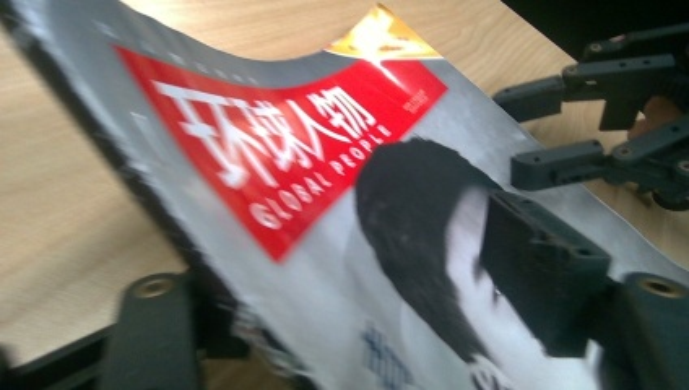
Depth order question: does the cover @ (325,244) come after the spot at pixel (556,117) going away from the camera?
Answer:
Nope
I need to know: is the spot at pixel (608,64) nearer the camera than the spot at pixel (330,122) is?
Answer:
Nope
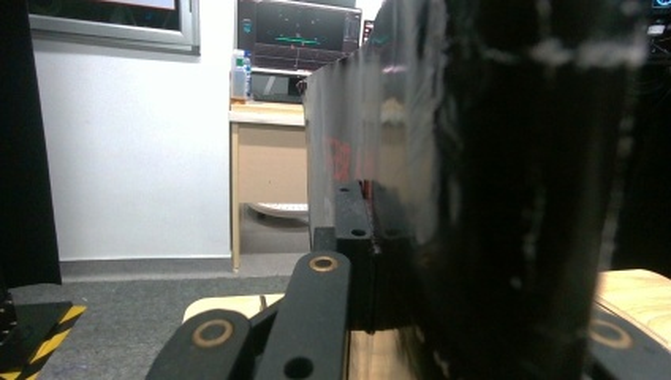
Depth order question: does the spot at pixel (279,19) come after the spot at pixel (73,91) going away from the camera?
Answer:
Yep
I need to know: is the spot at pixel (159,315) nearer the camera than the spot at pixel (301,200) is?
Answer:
Yep
